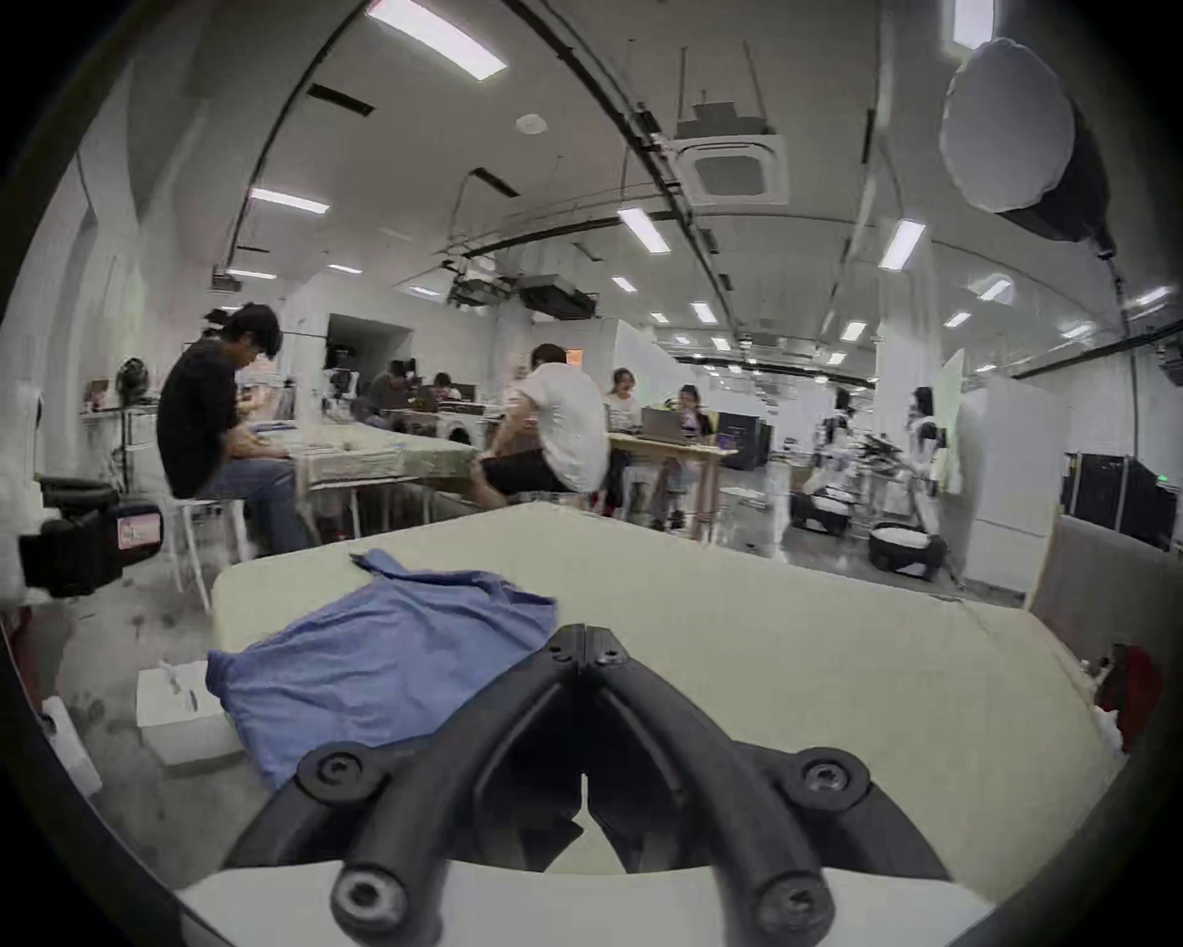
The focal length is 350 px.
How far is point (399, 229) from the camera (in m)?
5.822
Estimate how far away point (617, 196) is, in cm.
495.2
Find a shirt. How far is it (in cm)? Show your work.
Location: (573, 432)
Opposite edges: (550, 363), (593, 490)
Size in the image = √((593 − 550)² + (490 − 363)²) = 134 px
Physical size ≈ 68.9 cm
Distance = focal length × physical size / size in the image = 350 × 68.9 / 134 = 180.0 cm
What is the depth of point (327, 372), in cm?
408.5
